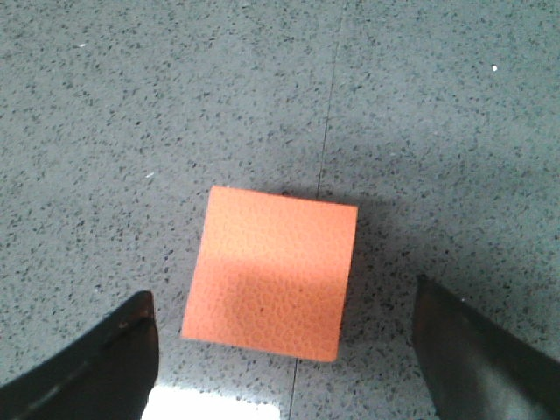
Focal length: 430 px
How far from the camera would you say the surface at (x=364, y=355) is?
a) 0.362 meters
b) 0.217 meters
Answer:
b
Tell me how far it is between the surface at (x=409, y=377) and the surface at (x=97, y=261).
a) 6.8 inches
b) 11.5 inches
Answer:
a
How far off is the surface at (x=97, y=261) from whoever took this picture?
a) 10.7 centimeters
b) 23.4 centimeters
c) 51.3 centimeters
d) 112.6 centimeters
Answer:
b
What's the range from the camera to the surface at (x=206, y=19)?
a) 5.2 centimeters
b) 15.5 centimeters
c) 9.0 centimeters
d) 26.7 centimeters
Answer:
d
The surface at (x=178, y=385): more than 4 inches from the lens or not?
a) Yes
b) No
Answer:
a
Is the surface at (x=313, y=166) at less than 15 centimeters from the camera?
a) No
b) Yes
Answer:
a
